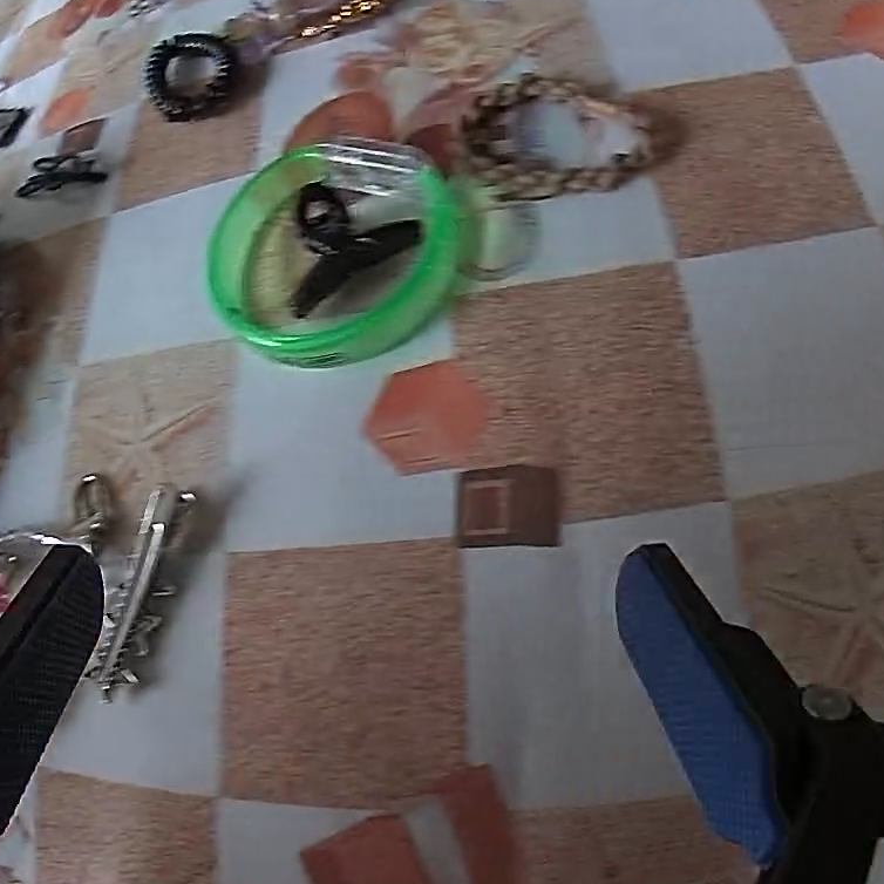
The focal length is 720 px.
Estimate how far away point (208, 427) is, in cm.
20.5
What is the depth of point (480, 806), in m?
0.137
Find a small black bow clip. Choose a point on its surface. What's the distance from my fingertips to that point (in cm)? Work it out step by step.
Where the fingertips would meet: pixel (362, 559), depth: about 12.9 cm
Small black bow clip: pixel (326, 231), depth: about 20.1 cm
Ahead = object depth - fingertip depth = 20.1 - 12.9 = 7.2 cm
Right of the fingertips: about -0.9 cm
Down from the fingertips: about -7.3 cm
Total distance = sqrt(ahead^2 + right^2 + down^2) = sqrt(7.2^2 + (-0.9)^2 + (-7.3)^2) = 10.3 cm
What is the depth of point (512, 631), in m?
0.153
